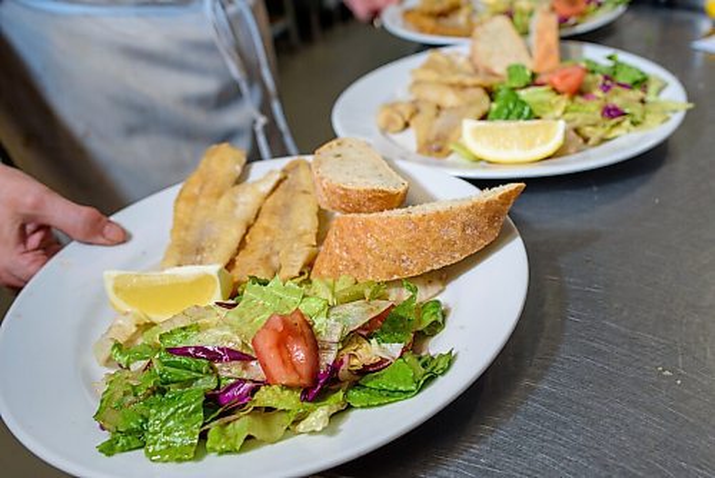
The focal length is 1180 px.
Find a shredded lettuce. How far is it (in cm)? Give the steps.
Position in the image: (252, 404)
Endpoints: (95, 415), (444, 321)
Size in pixels = √((444 - 95)² + (415 - 321)²) = 361 px
Physical size ≈ 17.0 cm
Depth = focal length · physical size / size in pixels = 1180 · 17.0 / 361 = 55.6 cm
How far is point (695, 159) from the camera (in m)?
0.760
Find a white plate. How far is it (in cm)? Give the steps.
Position in the image: (403, 145)
Endpoints: (332, 116), (678, 125)
Size in pixels = √((678 - 332)² + (125 - 116)²) = 346 px
Physical size ≈ 24.0 cm
Depth = focal length · physical size / size in pixels = 1180 · 24.0 / 346 = 81.8 cm
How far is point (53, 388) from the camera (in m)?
0.578
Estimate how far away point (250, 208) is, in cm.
69.9
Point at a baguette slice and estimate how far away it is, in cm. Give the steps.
Position in the image: (413, 236)
Endpoints: (313, 265), (522, 189)
Size in pixels = √((522 - 313)² + (265 - 189)²) = 222 px
Physical size ≈ 11.5 cm
Depth = focal length · physical size / size in pixels = 1180 · 11.5 / 222 = 61.1 cm
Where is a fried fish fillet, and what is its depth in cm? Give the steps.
Position in the image: (202, 202)
Endpoints: (169, 266), (229, 145)
Size in pixels = √((229 - 169)² + (266 - 145)²) = 135 px
Physical size ≈ 8.2 cm
Depth = focal length · physical size / size in pixels = 1180 · 8.2 / 135 = 71.7 cm
